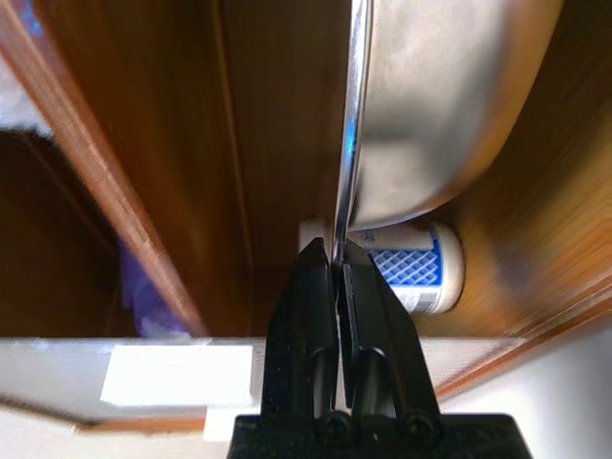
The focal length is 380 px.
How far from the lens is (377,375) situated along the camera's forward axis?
7.0cm

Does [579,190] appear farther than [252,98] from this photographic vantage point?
No

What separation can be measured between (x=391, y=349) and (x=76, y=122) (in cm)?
9.0

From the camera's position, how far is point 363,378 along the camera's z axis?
71 millimetres

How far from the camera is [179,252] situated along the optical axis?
0.161 m

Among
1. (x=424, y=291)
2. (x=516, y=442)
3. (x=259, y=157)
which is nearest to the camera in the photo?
(x=516, y=442)

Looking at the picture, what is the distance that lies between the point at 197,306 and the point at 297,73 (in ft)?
0.620

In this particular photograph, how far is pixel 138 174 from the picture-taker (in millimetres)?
120

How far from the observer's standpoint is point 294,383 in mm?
64

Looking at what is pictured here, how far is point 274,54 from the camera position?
0.269m

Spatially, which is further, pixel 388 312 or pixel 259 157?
pixel 259 157

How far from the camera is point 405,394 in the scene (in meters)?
0.064

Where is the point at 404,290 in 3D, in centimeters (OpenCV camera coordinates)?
(7.3, 4.4, 26.3)

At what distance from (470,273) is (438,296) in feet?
0.091

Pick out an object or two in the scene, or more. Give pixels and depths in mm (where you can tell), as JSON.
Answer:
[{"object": "purple box", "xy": [133, 288]}, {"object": "white bottle", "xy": [412, 266], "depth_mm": 266}, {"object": "bowl", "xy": [440, 105]}]

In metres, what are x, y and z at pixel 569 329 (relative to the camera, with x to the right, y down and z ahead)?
(0.118, 0.045, 0.163)

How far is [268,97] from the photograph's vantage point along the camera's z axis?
0.977 ft

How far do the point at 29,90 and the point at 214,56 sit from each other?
176 mm
